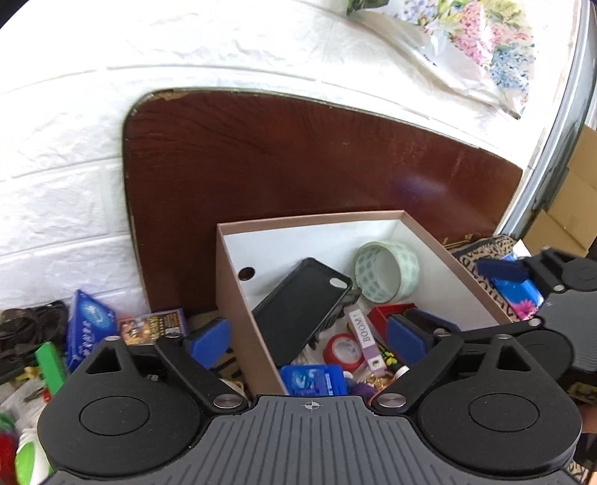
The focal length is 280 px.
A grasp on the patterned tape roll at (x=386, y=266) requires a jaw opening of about 8.9 centimetres.
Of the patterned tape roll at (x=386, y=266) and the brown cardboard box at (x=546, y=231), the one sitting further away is the brown cardboard box.
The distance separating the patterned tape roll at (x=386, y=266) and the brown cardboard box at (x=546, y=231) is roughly 131.4 centimetres.
